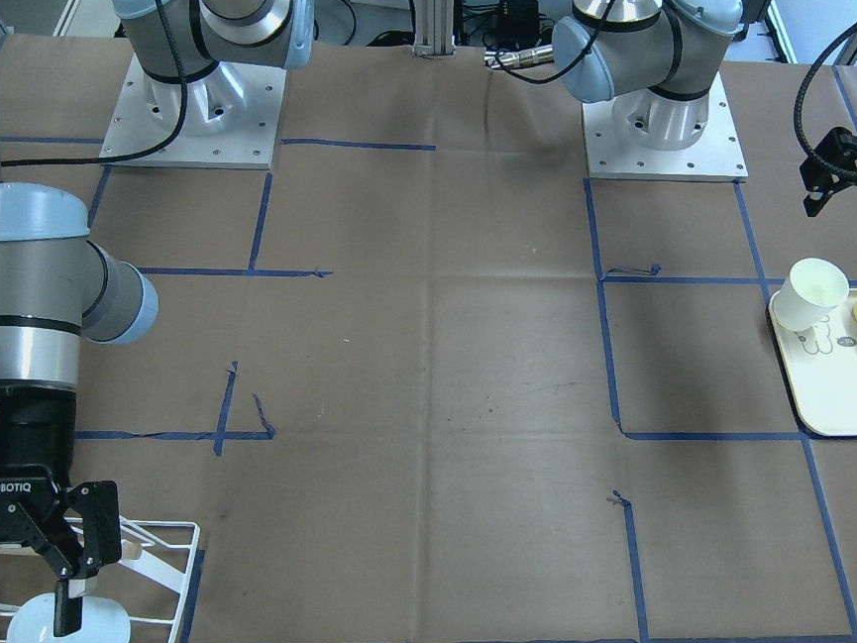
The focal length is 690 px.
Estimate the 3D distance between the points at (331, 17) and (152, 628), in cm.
208.3
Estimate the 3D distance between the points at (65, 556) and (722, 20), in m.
0.944
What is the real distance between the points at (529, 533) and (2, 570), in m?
0.578
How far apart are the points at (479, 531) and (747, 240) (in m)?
0.595
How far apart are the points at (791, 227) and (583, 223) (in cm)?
31.8
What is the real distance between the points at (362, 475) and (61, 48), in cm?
92.2
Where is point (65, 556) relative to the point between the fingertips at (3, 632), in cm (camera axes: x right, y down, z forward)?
4.8, -5.6, -0.6
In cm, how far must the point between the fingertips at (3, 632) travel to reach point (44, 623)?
10.9
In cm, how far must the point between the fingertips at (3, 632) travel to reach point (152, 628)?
26.5
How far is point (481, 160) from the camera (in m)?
1.085
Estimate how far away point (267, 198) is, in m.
1.029
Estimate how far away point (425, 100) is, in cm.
114.1
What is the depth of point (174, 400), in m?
0.864
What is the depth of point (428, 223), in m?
1.018
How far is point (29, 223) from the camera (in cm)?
49.9
